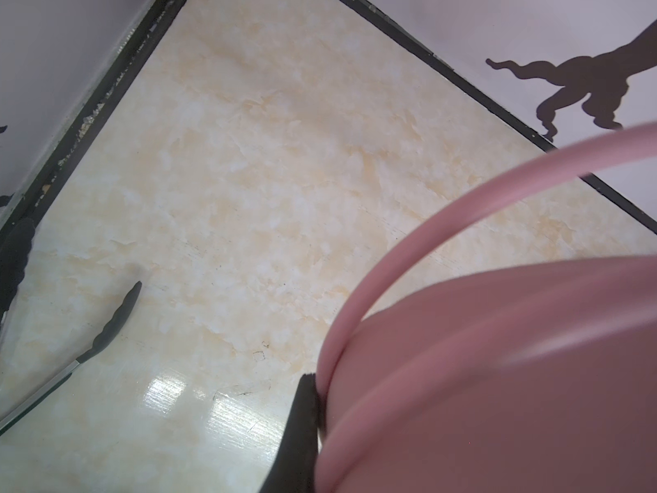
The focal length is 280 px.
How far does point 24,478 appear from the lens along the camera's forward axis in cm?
29.1

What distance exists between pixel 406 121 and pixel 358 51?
121mm

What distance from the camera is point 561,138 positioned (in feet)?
1.632

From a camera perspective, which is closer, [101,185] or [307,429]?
[307,429]

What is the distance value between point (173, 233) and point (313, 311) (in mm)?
199

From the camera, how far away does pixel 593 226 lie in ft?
1.647

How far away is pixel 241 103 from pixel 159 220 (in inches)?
6.94

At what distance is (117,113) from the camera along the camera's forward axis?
1.056 feet

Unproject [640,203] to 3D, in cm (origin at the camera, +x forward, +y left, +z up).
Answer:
(55.0, -60.6, 7.8)

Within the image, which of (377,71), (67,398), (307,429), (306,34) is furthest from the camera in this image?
(377,71)

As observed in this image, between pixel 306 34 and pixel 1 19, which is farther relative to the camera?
pixel 306 34

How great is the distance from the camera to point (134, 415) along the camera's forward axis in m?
0.318

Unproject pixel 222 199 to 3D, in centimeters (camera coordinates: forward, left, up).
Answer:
(34.9, 13.7, 5.7)

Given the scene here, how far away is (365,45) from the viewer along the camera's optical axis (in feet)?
1.336

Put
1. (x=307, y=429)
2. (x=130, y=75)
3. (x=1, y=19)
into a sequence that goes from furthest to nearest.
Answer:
(x=130, y=75) > (x=1, y=19) > (x=307, y=429)

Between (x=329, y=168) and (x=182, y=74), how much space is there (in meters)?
0.221

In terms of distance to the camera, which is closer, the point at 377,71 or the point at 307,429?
the point at 307,429

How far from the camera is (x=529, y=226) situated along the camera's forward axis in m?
0.468

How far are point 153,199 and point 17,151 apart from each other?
16.3 cm

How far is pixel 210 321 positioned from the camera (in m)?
0.341

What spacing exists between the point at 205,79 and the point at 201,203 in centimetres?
15.4

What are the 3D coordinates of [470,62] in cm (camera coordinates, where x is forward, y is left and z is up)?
(44.7, -23.2, 28.2)

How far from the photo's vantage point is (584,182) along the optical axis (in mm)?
502
